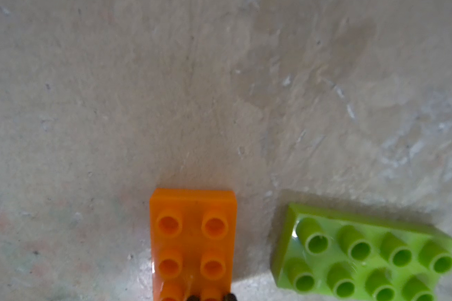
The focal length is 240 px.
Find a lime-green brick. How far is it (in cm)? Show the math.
Location: (346, 255)
Edges: (357, 299), (371, 217)
Apparent span = √((371 - 357)² + (299 - 217)²) = 83 px
True span ≈ 3.3 cm
Depth = focal length · true span / apparent span = 240 · 3.3 / 83 = 9.5 cm
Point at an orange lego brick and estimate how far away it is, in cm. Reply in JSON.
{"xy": [193, 216], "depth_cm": 8.5}
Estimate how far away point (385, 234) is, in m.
0.088
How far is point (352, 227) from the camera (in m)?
0.087
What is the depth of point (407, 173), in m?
0.092
